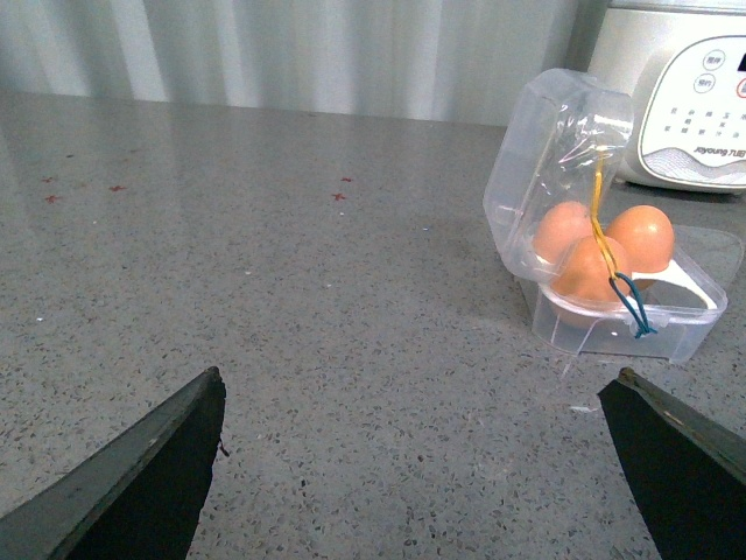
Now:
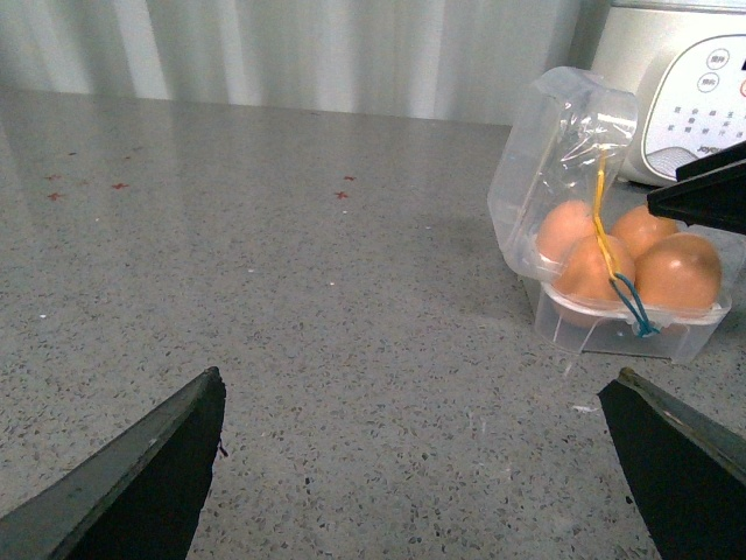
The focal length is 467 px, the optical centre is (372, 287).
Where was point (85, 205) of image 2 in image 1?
[83, 208]
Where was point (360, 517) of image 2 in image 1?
[356, 519]
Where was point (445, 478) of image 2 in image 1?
[441, 480]
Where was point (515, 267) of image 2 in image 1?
[513, 269]
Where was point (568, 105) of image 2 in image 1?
[564, 107]
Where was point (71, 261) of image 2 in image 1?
[68, 264]
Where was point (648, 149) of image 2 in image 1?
[645, 150]
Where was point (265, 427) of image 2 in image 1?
[261, 430]
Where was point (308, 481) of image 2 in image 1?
[303, 483]
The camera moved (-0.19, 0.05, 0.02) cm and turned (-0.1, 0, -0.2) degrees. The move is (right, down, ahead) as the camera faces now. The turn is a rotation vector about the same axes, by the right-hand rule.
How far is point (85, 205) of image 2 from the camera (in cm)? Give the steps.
Match in image 1: (83, 208)
Lens distortion: small
Corrected for the turn = (83, 208) rotated by (0.1, 0, 0.2) degrees = (83, 206)
Shift in x = 83 - 85 = -2 px, too small to triangulate
Estimated depth ~ 39.7 cm
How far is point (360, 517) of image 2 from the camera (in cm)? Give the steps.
Match in image 1: (356, 519)
Lens distortion: small
Corrected for the turn = (356, 519) rotated by (0.1, 0, 0.2) degrees = (355, 518)
Shift in x = 355 - 360 = -5 px, too small to triangulate
Estimated depth ~ 17.8 cm
